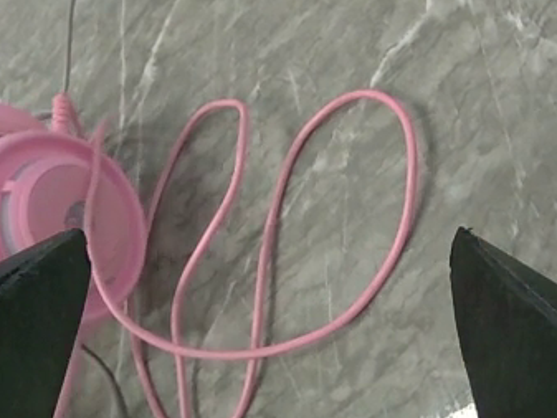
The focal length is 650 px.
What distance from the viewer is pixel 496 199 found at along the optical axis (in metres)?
0.244

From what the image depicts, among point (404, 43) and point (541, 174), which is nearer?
point (541, 174)

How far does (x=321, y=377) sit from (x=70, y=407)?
7.10 inches

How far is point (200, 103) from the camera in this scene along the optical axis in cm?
37.6

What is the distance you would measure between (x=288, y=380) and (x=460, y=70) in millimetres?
152

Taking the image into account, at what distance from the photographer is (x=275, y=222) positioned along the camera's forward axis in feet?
1.028

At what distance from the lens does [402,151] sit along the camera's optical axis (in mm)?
276

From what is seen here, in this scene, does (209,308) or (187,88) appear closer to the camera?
(209,308)

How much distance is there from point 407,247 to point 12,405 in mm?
180

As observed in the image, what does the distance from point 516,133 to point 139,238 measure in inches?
7.75

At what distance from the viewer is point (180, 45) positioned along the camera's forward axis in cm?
40.3

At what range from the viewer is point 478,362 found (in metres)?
0.129

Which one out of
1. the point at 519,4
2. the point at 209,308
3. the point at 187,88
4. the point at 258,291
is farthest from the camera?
the point at 187,88

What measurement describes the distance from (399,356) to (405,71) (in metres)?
0.122

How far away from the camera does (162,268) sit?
1.184ft

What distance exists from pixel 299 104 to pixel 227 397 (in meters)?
0.144

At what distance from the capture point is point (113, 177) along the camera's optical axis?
332 millimetres

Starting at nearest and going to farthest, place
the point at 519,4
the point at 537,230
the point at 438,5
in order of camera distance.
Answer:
the point at 537,230 → the point at 519,4 → the point at 438,5

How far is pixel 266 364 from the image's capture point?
0.297 metres

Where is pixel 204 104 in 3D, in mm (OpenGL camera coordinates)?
(-43, 60, -373)

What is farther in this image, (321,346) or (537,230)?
(321,346)

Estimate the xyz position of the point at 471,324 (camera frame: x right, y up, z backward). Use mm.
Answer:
(39, -23, -133)

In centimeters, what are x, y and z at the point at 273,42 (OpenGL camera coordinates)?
(-0.3, 9.1, -34.8)
